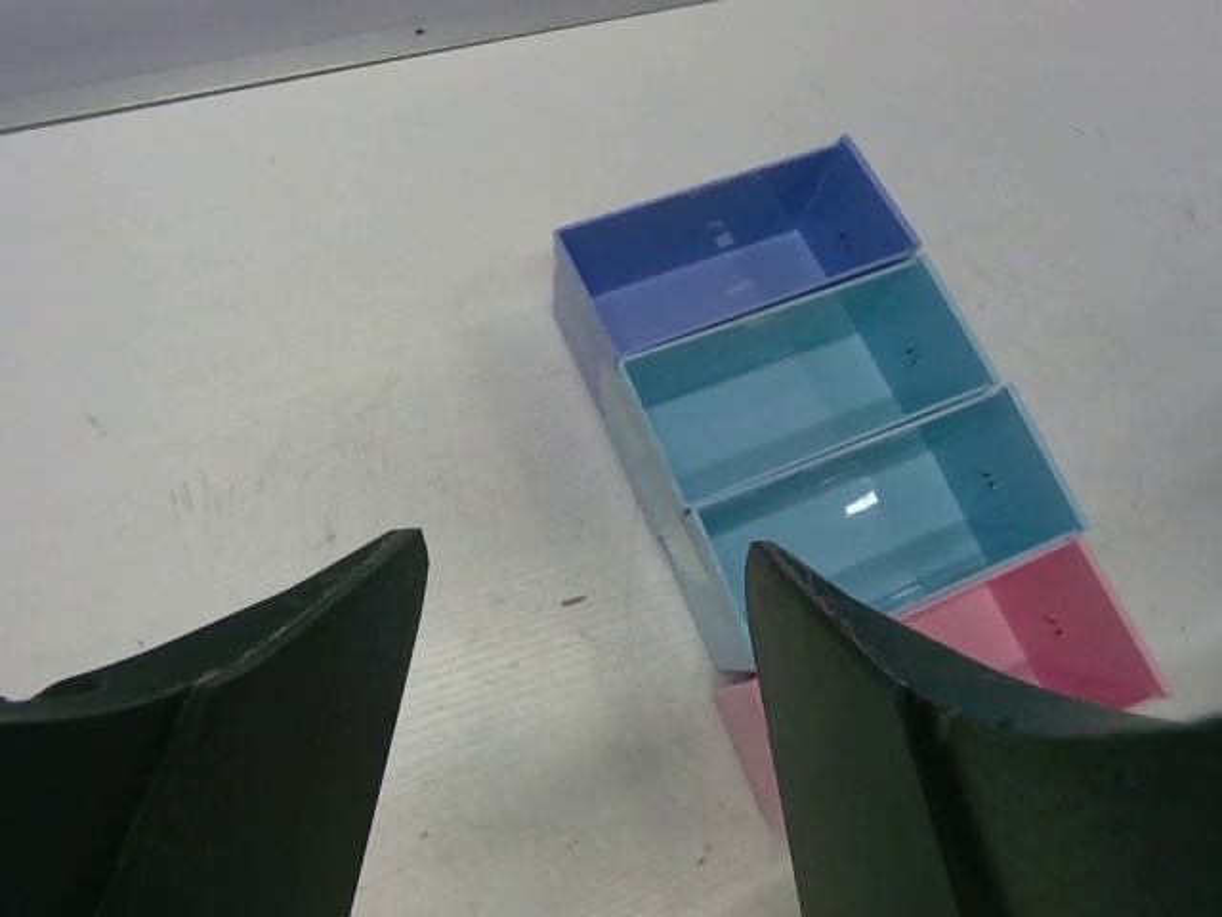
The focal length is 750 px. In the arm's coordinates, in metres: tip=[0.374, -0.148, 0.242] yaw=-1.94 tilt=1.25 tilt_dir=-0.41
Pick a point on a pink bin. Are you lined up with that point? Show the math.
Pink bin: pixel (1045, 621)
Where the gripper would land, going straight down: (546, 669)
Error right in the image ≈ 0.240 m
Error up in the image ≈ 0.023 m
Image right, in the arm's axes = (cos(yaw), sin(yaw)) = (cos(-1.94), sin(-1.94)) = (-0.361, -0.933)
Image up, in the arm's axes = (-sin(yaw), cos(yaw)) = (0.933, -0.361)
Move = error right × image right + error up × image up = 0.240 × (-0.361, -0.933) + 0.023 × (0.933, -0.361) = (-0.065, -0.232) m
Goal = tip + move = (0.374, -0.148) + (-0.065, -0.232) = (0.309, -0.380) m
Length of the move = √((-0.065)² + (-0.232)²) = 0.241 m
Lined up (within 0.02 m)? 0.241 ≥ 0.02, so no
